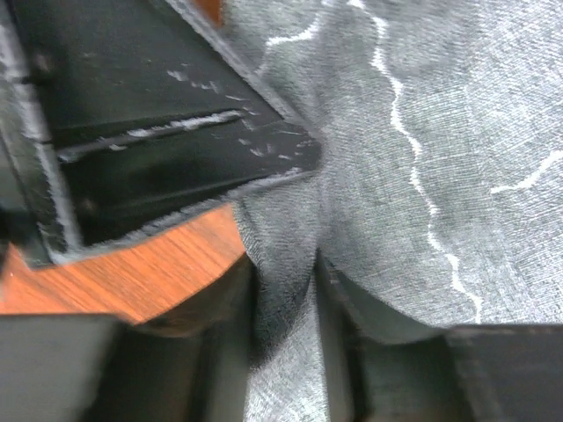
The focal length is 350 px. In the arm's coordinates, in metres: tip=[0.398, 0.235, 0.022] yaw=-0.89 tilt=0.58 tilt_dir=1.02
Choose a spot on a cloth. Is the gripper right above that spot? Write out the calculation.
Cloth: pixel (433, 202)
Spot straight below the gripper: (285, 258)
Error right in the image ≈ 0.057 m
Error up in the image ≈ 0.029 m
Image right, in the arm's axes = (cos(yaw), sin(yaw)) = (cos(-0.89), sin(-0.89)) = (0.629, -0.777)
Image up, in the arm's axes = (-sin(yaw), cos(yaw)) = (0.777, 0.629)
Move = error right × image right + error up × image up = 0.057 × (0.629, -0.777) + 0.029 × (0.777, 0.629) = (0.058, -0.026) m
Target = tip + move = (0.398, 0.235) + (0.058, -0.026) = (0.456, 0.209) m
Distance to move = √(0.058² + (-0.026)²) = 0.064 m
Lined up (within 0.02 m)? 0.064 ≥ 0.02, so no
